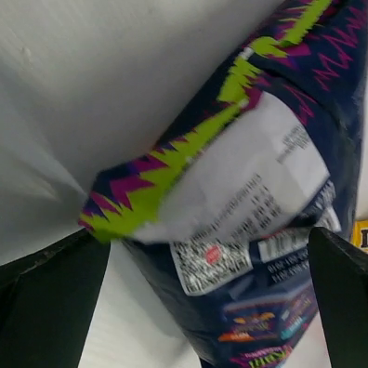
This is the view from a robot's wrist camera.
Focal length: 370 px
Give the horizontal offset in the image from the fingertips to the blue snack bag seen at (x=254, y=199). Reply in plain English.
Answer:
In the left-right direction, the blue snack bag seen at (x=254, y=199) is displaced from the claw by 18 millimetres to the right.
